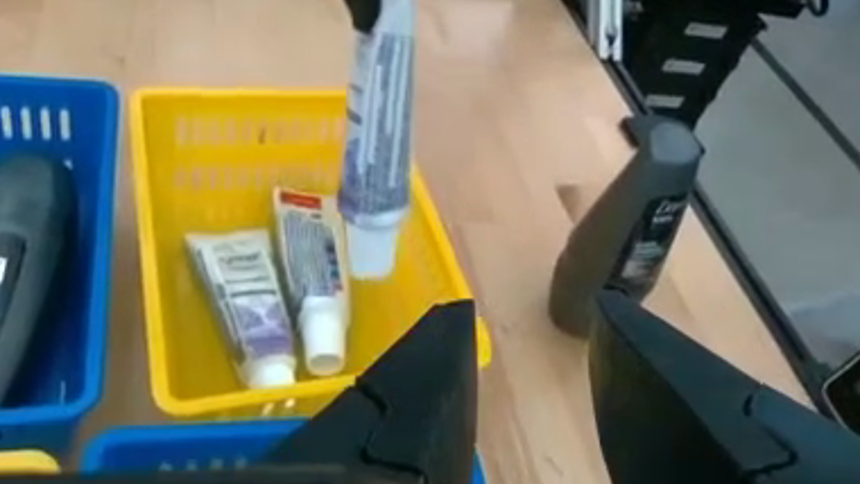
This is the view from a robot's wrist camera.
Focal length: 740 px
- Tap the dark deodorant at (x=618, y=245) on its right side, camera view. Does the dark deodorant end up farther or closer, relative to the white toothpaste tube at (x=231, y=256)?
- closer
- If a vertical line swept across the image from right to left, which would it hit last: the dark deodorant or the white toothpaste tube?
- the white toothpaste tube
